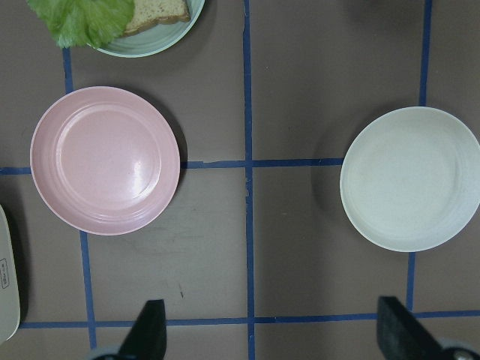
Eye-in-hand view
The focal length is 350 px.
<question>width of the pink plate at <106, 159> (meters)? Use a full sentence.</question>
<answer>Side to side, the width of the pink plate at <106, 159> is about 0.197 meters.</answer>
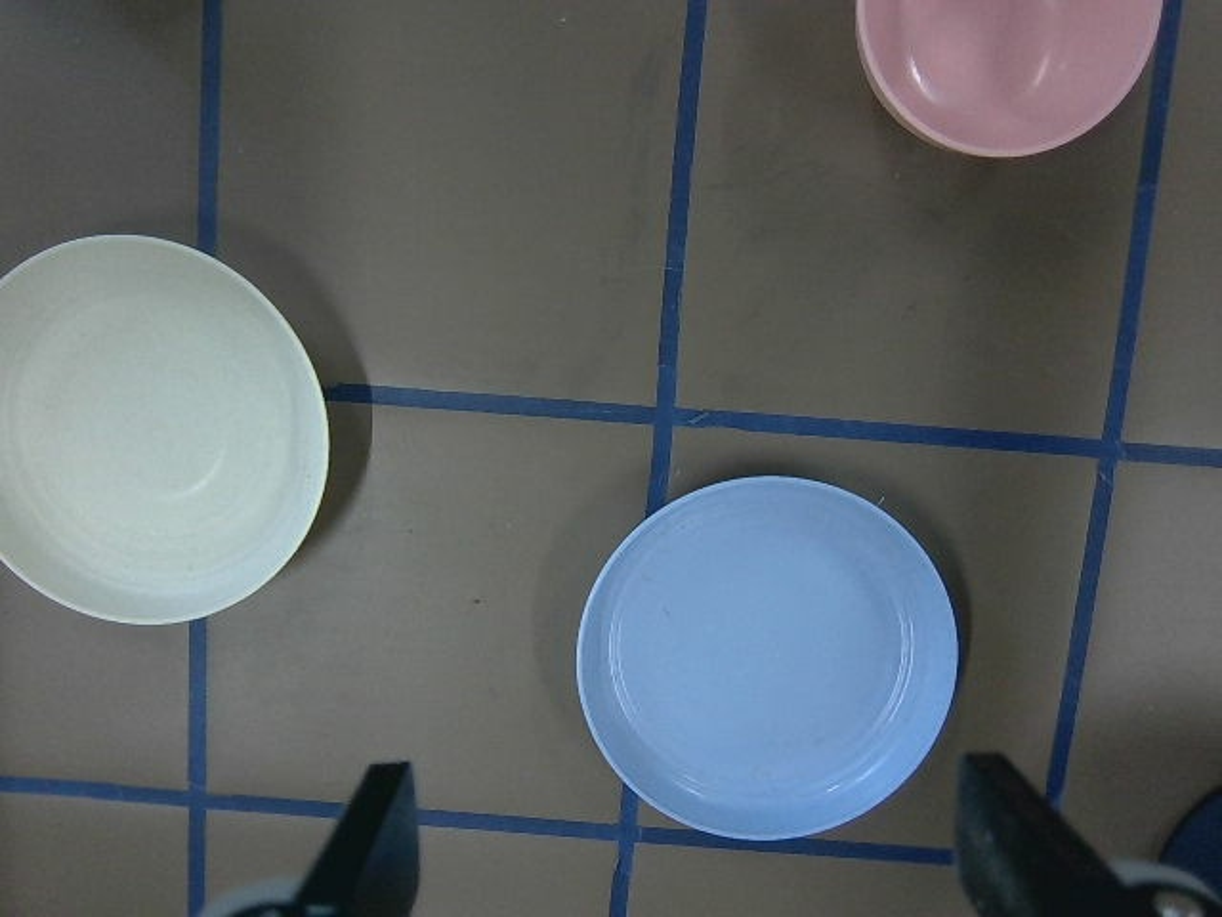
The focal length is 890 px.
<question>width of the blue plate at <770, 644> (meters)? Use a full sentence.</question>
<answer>Side to side, the width of the blue plate at <770, 644> is about 0.203 meters.</answer>
